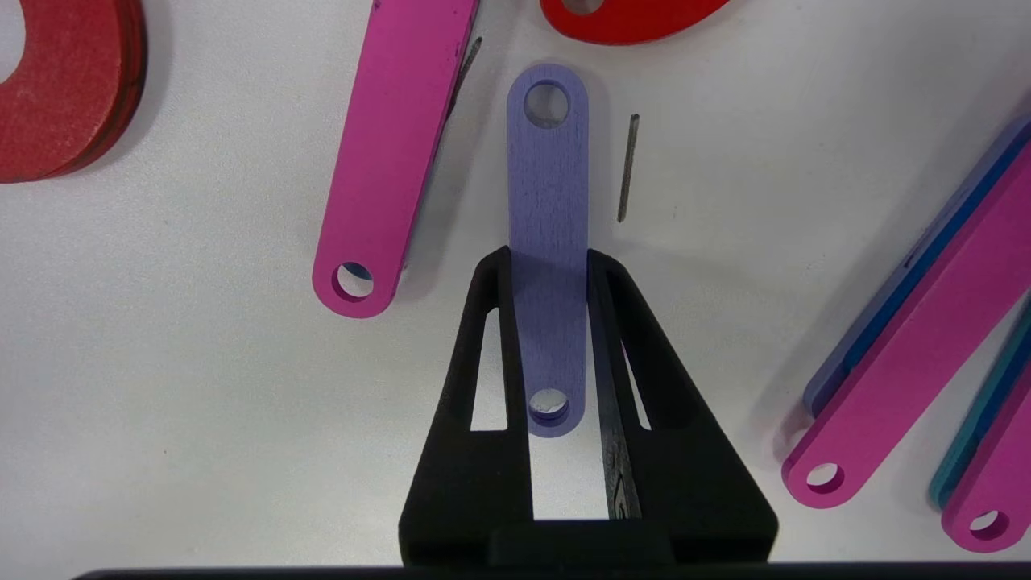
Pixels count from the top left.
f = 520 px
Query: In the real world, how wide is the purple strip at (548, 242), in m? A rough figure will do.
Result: Close to 0.02 m.
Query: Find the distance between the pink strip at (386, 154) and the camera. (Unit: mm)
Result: The pink strip at (386, 154) sits about 114 mm away.
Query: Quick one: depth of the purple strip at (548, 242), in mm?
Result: Roughly 117 mm.
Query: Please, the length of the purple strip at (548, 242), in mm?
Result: Roughly 88 mm at its longest.
